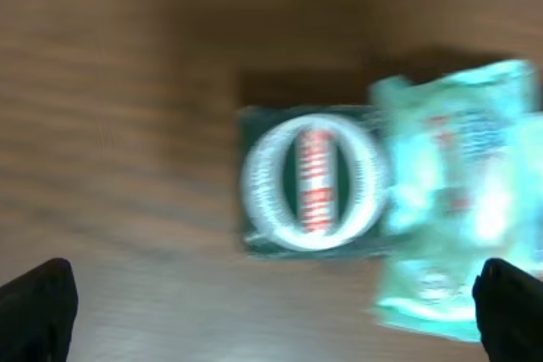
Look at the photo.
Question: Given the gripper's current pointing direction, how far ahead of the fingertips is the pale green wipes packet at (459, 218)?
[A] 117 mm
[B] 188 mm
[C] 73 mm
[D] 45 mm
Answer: C

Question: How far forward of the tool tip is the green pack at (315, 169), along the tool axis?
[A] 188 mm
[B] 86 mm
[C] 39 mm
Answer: B

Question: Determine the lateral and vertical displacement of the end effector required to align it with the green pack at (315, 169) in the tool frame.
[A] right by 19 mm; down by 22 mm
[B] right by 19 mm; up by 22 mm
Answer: A

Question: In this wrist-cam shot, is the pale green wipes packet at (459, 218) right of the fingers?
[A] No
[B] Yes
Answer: B

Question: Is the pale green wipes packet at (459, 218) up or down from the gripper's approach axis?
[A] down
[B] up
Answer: A

